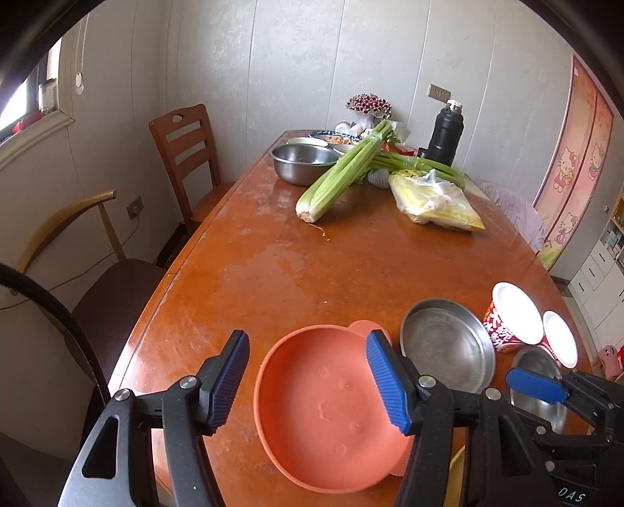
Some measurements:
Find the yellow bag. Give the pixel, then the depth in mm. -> (437,203), 400 mm
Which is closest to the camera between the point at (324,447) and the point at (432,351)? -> In the comparison between the point at (324,447) and the point at (432,351), the closer to the camera is the point at (324,447).
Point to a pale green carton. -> This image doesn't seem to have a pale green carton in it.
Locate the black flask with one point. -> (447,133)
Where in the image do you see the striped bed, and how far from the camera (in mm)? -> This photo doesn't show any striped bed.
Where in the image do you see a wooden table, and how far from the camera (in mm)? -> (296,265), 325 mm
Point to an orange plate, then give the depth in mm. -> (324,413), 187 mm
